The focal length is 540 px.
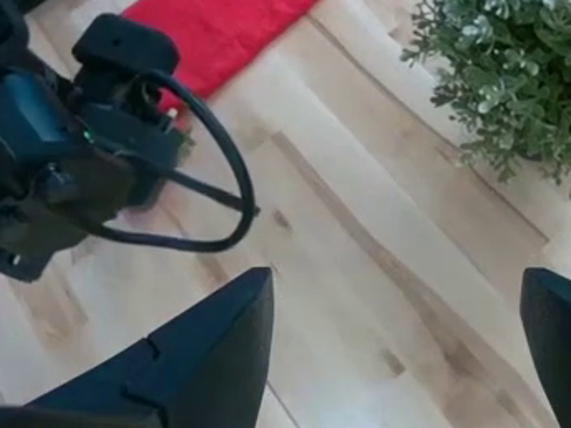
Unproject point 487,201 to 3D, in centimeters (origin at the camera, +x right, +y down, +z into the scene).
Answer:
(16.0, -1.0, 41.2)

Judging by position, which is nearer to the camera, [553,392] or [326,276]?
[553,392]

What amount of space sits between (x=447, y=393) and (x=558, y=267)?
0.410ft

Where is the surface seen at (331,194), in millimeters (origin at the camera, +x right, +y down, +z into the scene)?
(39, -16, 448)

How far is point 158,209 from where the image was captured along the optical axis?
48.5cm

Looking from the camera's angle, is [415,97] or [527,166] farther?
[415,97]

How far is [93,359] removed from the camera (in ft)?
1.49

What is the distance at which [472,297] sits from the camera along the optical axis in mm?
392

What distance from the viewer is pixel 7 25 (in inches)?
8.88

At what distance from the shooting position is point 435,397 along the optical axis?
377 millimetres

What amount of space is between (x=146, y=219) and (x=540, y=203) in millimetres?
327

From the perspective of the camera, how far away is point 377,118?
0.46 metres

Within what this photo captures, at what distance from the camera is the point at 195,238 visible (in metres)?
0.47

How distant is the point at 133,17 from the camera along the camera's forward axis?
549 mm

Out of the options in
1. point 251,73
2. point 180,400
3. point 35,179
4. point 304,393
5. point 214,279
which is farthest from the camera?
point 251,73

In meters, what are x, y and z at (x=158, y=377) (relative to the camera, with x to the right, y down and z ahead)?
(-0.014, 0.019, 0.066)

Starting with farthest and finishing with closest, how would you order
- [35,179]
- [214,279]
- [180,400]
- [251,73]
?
[251,73] → [214,279] → [35,179] → [180,400]

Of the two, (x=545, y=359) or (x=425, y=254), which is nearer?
(x=545, y=359)

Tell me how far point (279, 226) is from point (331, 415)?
152mm

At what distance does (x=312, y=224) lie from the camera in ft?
1.45

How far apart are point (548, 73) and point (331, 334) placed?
0.791 ft

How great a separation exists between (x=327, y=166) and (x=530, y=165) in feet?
0.55

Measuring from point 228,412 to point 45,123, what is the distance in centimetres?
17.9
